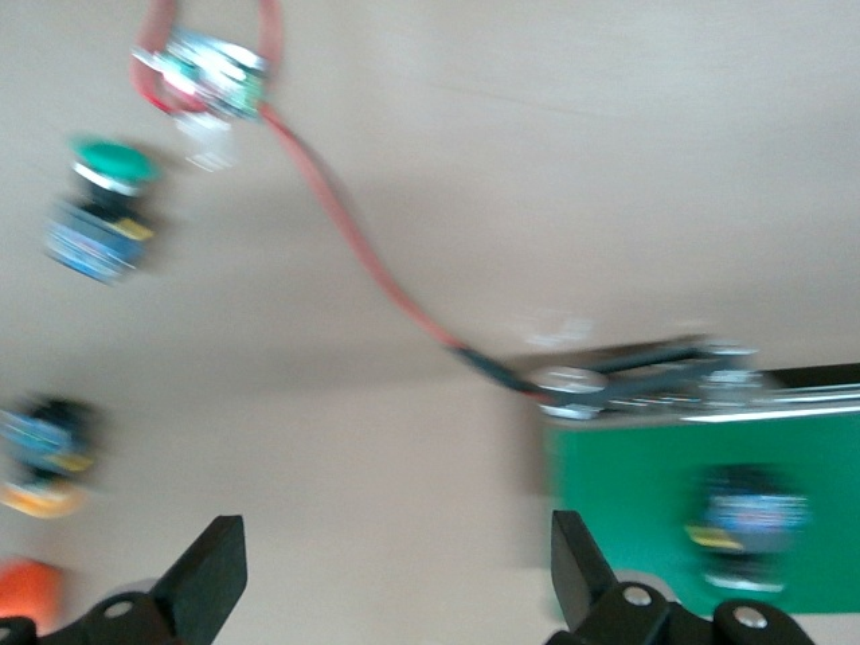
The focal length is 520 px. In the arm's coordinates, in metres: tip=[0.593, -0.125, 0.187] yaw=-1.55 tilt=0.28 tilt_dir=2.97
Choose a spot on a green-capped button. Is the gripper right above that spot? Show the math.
Green-capped button: at (101, 214)
Going straight down, the gripper lands at: (433, 316)
Offset right in the picture ≈ -0.198 m
Offset up in the picture ≈ 0.072 m
Picture right, in the arm's axes = (cos(yaw), sin(yaw)) = (cos(-1.55), sin(-1.55)) = (0.021, -1.000)
Picture up, in the arm's axes = (-sin(yaw), cos(yaw)) = (1.000, 0.021)
Move = offset right × picture right + offset up × picture up = -0.198 × (0.021, -1.000) + 0.072 × (1.000, 0.021) = (0.068, 0.200) m
New position = tip + move = (0.593, -0.125) + (0.068, 0.200) = (0.661, 0.075) m
Distance to move = √(0.068² + 0.200²) = 0.211 m
Lined up (within 0.02 m)? 0.211 ≥ 0.02, so no
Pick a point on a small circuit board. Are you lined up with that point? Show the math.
Small circuit board: at (203, 74)
Going straight down, the gripper lands at: (433, 316)
Offset right in the picture ≈ -0.128 m
Offset up in the picture ≈ 0.148 m
Picture right, in the arm's axes = (cos(yaw), sin(yaw)) = (cos(-1.55), sin(-1.55)) = (0.021, -1.000)
Picture up, in the arm's axes = (-sin(yaw), cos(yaw)) = (1.000, 0.021)
Move = offset right × picture right + offset up × picture up = -0.128 × (0.021, -1.000) + 0.148 × (1.000, 0.021) = (0.145, 0.131) m
New position = tip + move = (0.593, -0.125) + (0.145, 0.131) = (0.738, 0.006) m
Distance to move = √(0.145² + 0.131²) = 0.195 m
Lined up (within 0.02 m)? 0.195 ≥ 0.02, so no
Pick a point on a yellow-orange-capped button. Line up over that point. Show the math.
Yellow-orange-capped button: at (42, 465)
Going straight down, the gripper lands at: (433, 316)
Offset right in the picture ≈ -0.282 m
Offset up in the picture ≈ -0.105 m
Picture right, in the arm's axes = (cos(yaw), sin(yaw)) = (cos(-1.55), sin(-1.55)) = (0.021, -1.000)
Picture up, in the arm's axes = (-sin(yaw), cos(yaw)) = (1.000, 0.021)
Move = offset right × picture right + offset up × picture up = -0.282 × (0.021, -1.000) + (-0.105) × (1.000, 0.021) = (-0.111, 0.280) m
New position = tip + move = (0.593, -0.125) + (-0.111, 0.280) = (0.482, 0.155) m
Distance to move = √((-0.111)² + 0.280²) = 0.301 m
Lined up before the move (within 0.02 m)? 0.301 ≥ 0.02, so no
